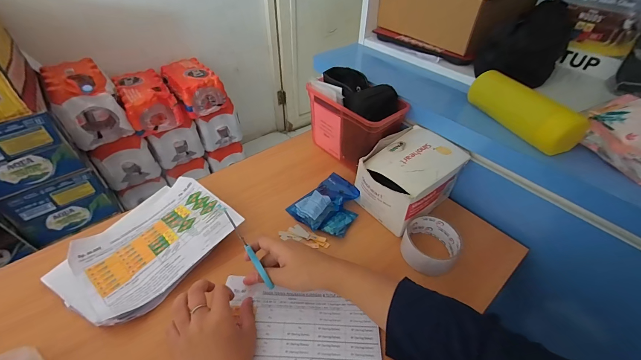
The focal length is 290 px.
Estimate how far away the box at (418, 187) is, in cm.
50.4
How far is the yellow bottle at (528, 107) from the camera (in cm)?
46.1
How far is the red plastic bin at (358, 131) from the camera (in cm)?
60.8
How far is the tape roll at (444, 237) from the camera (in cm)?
44.6
